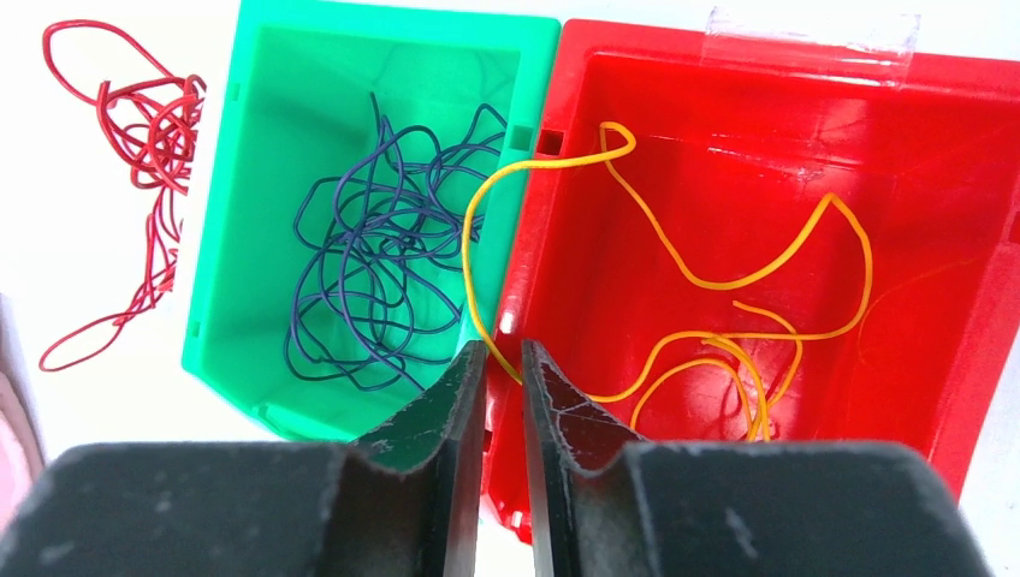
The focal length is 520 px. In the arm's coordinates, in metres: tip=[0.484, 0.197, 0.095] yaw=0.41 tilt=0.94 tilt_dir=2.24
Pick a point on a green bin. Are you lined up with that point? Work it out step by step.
Green bin: at (324, 53)
Spot straight below the gripper: (505, 347)
Error right in the image ~ -0.077 m
Error up in the image ~ 0.106 m
Image right, in the arm's axes = (cos(yaw), sin(yaw)) = (cos(0.41), sin(0.41)) = (0.917, 0.399)
Image up, in the arm's axes = (-sin(yaw), cos(yaw)) = (-0.399, 0.917)
Move = error right * image right + error up * image up = -0.077 * (0.917, 0.399) + 0.106 * (-0.399, 0.917) = (-0.113, 0.066) m
Target = tip + move = (0.484, 0.197) + (-0.113, 0.066) = (0.371, 0.263) m
Distance to move = sqrt((-0.113)**2 + 0.066**2) = 0.131 m
Lined up (within 0.02 m)? 0.131 >= 0.02, so no
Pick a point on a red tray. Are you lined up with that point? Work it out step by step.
Red tray: at (763, 137)
Spot straight below the gripper: (505, 347)
Error right in the image ~ 0.077 m
Error up in the image ~ 0.071 m
Image right, in the arm's axes = (cos(yaw), sin(yaw)) = (cos(0.41), sin(0.41)) = (0.917, 0.399)
Image up, in the arm's axes = (-sin(yaw), cos(yaw)) = (-0.399, 0.917)
Move = error right * image right + error up * image up = 0.077 * (0.917, 0.399) + 0.071 * (-0.399, 0.917) = (0.042, 0.096) m
Target = tip + move = (0.484, 0.197) + (0.042, 0.096) = (0.526, 0.293) m
Distance to move = sqrt(0.042**2 + 0.096**2) = 0.105 m
Lined up (within 0.02 m)? 0.105 >= 0.02, so no
